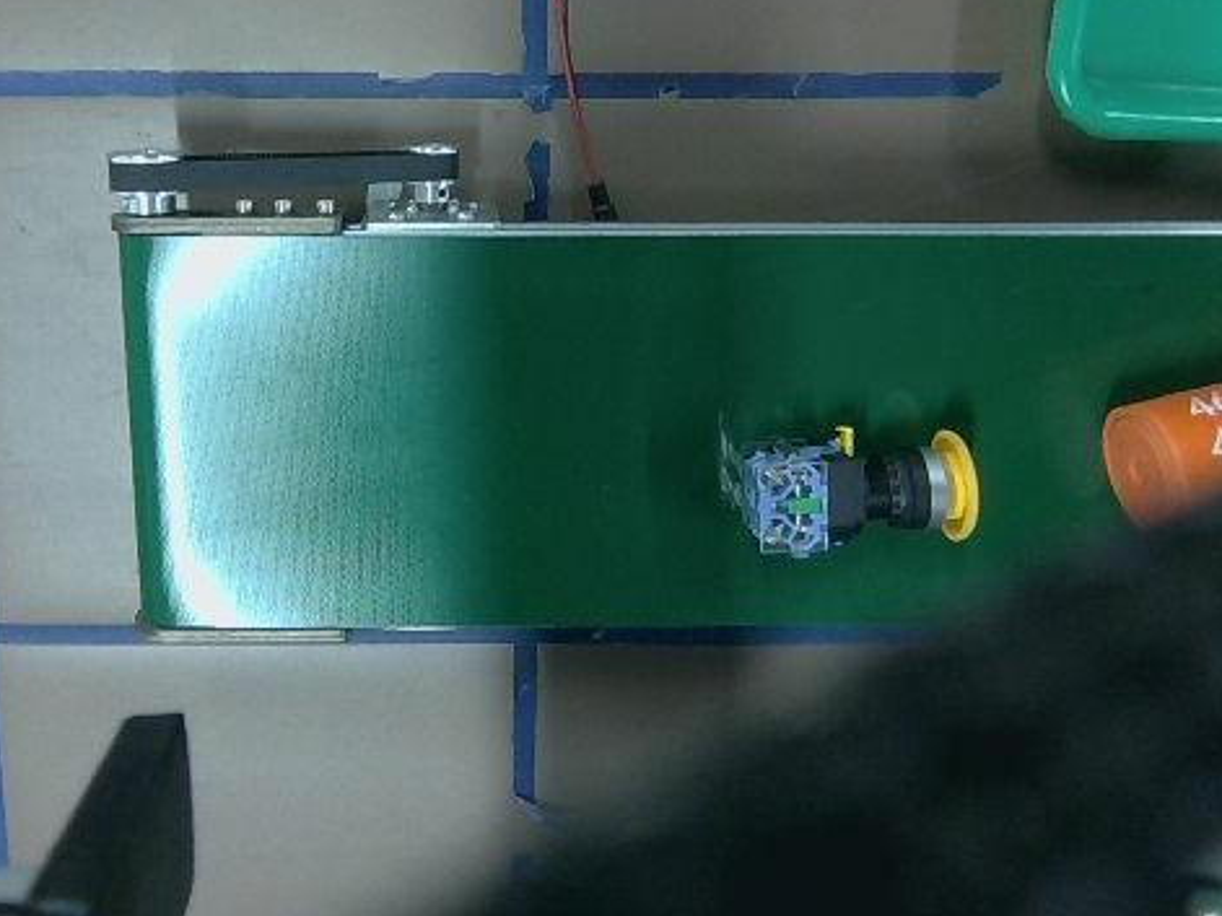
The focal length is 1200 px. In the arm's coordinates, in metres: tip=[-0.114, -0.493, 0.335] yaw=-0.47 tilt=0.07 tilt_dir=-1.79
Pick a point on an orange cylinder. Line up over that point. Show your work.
Orange cylinder: pixel (1189, 447)
Where the gripper would land: (477, 328)
Offset right in the image ≈ 0.246 m
Offset up in the image ≈ -0.045 m
Image right, in the arm's axes = (cos(yaw), sin(yaw)) = (cos(-0.47), sin(-0.47)) = (0.892, -0.453)
Image up, in the arm's axes = (-sin(yaw), cos(yaw)) = (0.453, 0.892)
Move = offset right · image right + offset up · image up = 0.246 · (0.892, -0.453) + (-0.045) · (0.453, 0.892) = (0.199, -0.152) m
Target = tip + move = (-0.114, -0.493) + (0.199, -0.152) = (0.085, -0.645) m
Distance to move = √(0.199² + (-0.152)²) = 0.250 m
Lined up before the move (within 0.02 m)? 0.250 ≥ 0.02, so no
